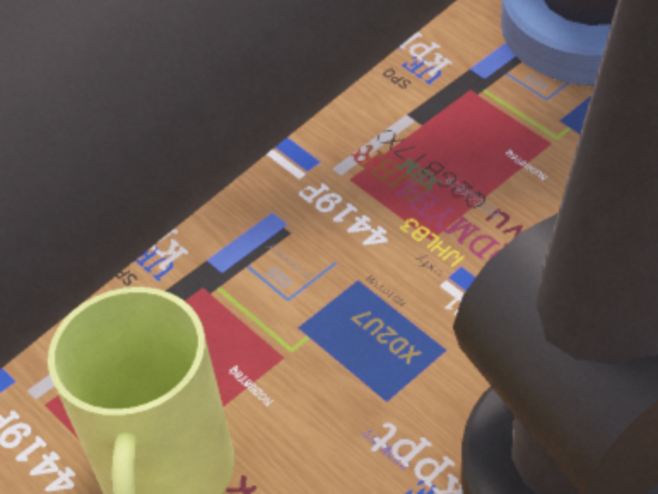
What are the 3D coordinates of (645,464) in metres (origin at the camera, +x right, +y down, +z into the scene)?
(0.144, 0.099, 0.547)

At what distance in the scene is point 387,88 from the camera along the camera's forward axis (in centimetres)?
87.1

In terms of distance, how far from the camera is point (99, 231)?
0.286m

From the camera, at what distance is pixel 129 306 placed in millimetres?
633

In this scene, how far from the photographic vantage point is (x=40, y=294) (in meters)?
0.289

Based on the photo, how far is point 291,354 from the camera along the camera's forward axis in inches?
28.78

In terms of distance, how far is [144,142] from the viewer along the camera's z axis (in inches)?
10.95

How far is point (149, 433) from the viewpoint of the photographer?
59.4 centimetres

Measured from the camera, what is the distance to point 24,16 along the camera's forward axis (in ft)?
0.907

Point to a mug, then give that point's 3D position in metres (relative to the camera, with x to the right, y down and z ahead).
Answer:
[159, 436], at (-0.082, 0.092, 0.599)
